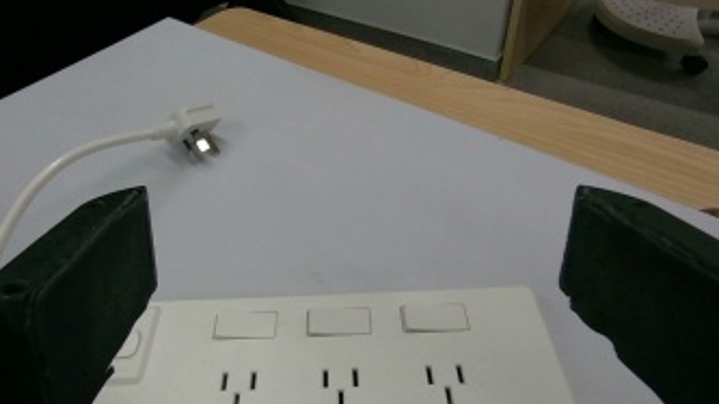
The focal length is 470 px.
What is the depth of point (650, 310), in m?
0.074
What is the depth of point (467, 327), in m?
0.209
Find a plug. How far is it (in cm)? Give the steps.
Position in the image: (195, 119)
Edge pixels: (195, 106), (195, 154)
Span in the image = 154 − 106 = 48 px
Real span ≈ 3.6 cm
Distance from the camera = focal length × real span ÷ span in the image = 470 × 3.6 ÷ 48 = 35.2 cm
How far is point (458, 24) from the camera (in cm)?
147.3
